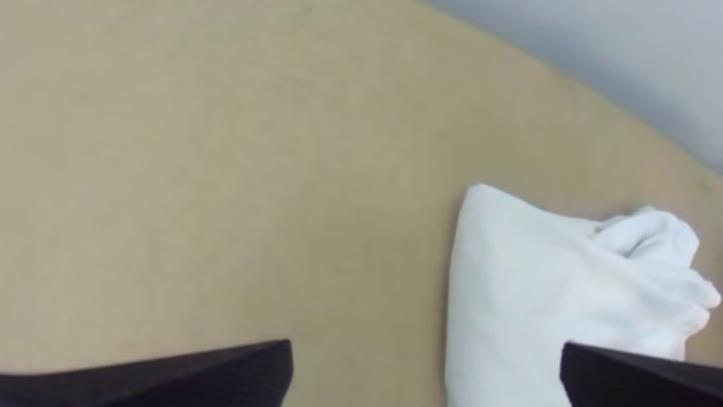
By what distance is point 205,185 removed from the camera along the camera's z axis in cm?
30.2

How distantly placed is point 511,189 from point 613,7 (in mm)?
247

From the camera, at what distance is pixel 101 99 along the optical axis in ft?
0.957

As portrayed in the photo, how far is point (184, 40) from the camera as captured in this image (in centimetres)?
32.8

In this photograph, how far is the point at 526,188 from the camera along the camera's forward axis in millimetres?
401

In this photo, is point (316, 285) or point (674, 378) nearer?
point (674, 378)

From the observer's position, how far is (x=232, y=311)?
0.282m

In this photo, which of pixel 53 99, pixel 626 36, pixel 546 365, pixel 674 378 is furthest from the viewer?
pixel 626 36

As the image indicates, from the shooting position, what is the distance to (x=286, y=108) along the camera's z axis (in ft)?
1.119

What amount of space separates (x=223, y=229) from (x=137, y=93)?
0.400 feet

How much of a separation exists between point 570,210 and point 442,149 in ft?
0.486

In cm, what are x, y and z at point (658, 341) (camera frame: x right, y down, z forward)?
(28.5, 13.2, 36.3)

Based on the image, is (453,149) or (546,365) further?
(453,149)

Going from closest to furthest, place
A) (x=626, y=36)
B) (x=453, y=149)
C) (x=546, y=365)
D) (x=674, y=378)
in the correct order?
(x=674, y=378), (x=546, y=365), (x=453, y=149), (x=626, y=36)

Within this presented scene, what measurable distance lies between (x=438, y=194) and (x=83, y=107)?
0.284 m

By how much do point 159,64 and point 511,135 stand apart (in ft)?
1.035

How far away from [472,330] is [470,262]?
0.171 feet

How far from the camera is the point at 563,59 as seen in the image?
504 mm

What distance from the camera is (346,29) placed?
0.384 metres

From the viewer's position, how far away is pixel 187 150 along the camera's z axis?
304 mm

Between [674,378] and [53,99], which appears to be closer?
[674,378]

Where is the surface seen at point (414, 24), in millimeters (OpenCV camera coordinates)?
(47, -172, 415)

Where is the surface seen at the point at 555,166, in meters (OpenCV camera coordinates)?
(0.190, -0.038, 0.425)
